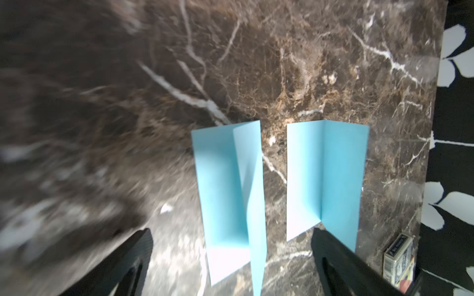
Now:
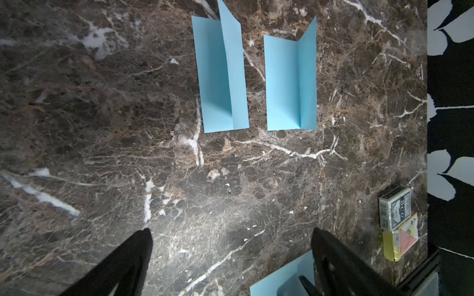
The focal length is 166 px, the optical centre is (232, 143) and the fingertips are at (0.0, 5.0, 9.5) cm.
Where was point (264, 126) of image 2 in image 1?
[283, 238]
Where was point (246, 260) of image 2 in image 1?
out of view
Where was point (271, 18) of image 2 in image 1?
[297, 99]
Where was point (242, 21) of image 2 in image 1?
[261, 114]
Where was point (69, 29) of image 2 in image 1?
out of view
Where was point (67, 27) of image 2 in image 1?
out of view
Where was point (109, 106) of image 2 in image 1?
out of view
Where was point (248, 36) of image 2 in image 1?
[268, 133]
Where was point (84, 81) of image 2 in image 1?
out of view
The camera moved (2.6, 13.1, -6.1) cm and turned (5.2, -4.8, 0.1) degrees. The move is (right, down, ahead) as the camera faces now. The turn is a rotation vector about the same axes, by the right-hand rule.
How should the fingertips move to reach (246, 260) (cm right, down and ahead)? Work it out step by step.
In image 1: out of view, so can't triangulate
Depth by eye ≈ 21.5 cm
Right of the camera ≈ 1.7 cm
Down from the camera ≈ 14.2 cm
From the fingertips = (right, down, depth) − fingertips = (1.7, 14.2, 21.5) − (0.0, 5.0, 9.5) = (1.7, 9.2, 12.0) cm
Between the fingers? no
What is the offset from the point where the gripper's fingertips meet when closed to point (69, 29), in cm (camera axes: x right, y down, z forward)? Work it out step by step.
In image 1: out of view, so can't triangulate
Depth by eye ≈ 13.6 cm
Right of the camera ≈ -13.5 cm
Down from the camera ≈ -8.8 cm
From the fingertips = (right, down, depth) − fingertips = (-13.5, -8.8, 13.6) − (0.0, 5.0, 9.5) = (-13.5, -13.8, 4.1) cm
Between the fingers? no
